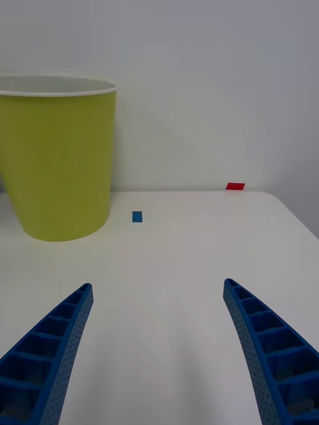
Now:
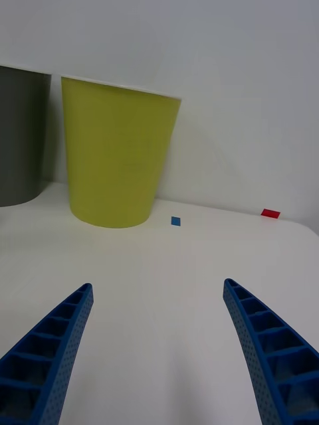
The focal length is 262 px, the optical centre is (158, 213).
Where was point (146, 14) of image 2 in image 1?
out of view
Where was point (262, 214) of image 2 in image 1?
[226, 188]
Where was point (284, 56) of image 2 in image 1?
[223, 16]
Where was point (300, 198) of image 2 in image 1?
[261, 166]
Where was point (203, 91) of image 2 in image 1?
[141, 70]
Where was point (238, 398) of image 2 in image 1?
[205, 415]
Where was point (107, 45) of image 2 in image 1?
[18, 30]
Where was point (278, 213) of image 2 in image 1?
[243, 185]
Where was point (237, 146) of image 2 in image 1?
[190, 124]
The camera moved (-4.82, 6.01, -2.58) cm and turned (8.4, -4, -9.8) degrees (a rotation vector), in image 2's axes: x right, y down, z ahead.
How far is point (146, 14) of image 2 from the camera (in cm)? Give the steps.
Same point in image 1: out of view, so can't triangulate
Estimated depth ≈ 45.4 cm
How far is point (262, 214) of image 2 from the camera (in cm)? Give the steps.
Same point in image 1: (226, 188)
Lens distortion: small
Corrected for the turn = (226, 188) rotated by (-8.4, 4, 9.8) degrees = (246, 240)
Disparity in y = 240 - 214 = 26 px
Pixels from centre = 240 - 213 = 27 px
Depth = (focal length · move down - pixels from centre · move ahead) / disparity = (262 · 6.01 - 27 · (-2.58)) / 26 = (1574.62 - (-69.66)) / 26 = 1644.28 / 26 = 63.2 cm
